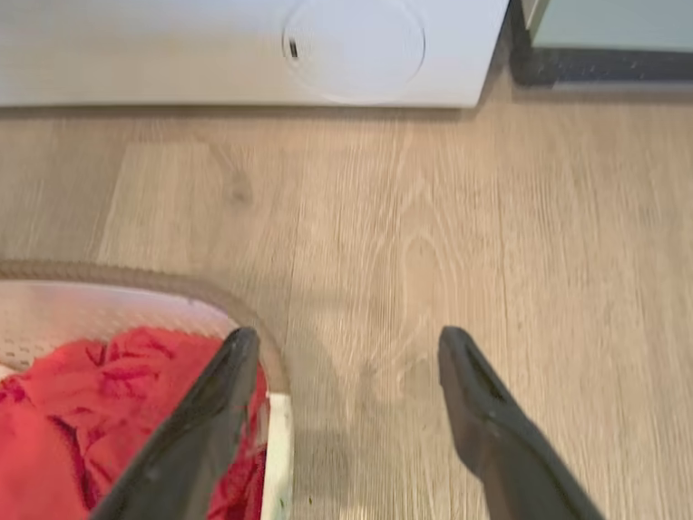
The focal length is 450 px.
Which is at less depth: the surface at (144,363) or the surface at (526,250)? Answer in a sentence.
=> Of the two, the surface at (144,363) and the surface at (526,250), the one nearest the camera is the surface at (144,363).
Guess how far the surface at (594,207) is from the lens. Round it. Answer in a sentence.
=> The distance from the camera to the surface at (594,207) comes out to 0.40 meters.
How far is it from the surface at (207,180) over to the surface at (409,183)? Round it. Answer in a sentence.
=> Going straight from the surface at (207,180) to the surface at (409,183) covers 0.19 meters.
Depth to the surface at (569,194), please. Round it. Answer in a sentence.
=> The camera is separated from the surface at (569,194) by 0.41 meters.
For this image, determine the depth of the surface at (568,215). Round it. Answer in a sentence.
=> Seen from the camera, the surface at (568,215) lies at a depth of 0.40 meters.
For this image, determine the depth of the surface at (207,180). Round it. Answer in a sentence.
=> Measured from the camera, the surface at (207,180) is 0.43 meters away.
distance from camera to the surface at (409,183)? Round it. Answer in a sentence.
=> Along the camera's viewing axis, the surface at (409,183) is 0.42 meters out.
Between the surface at (569,194) and the surface at (144,363), how far is it? Round it. Answer in a sentence.
=> The segment joining the surface at (144,363) and the surface at (569,194) has a length of 0.37 meters.
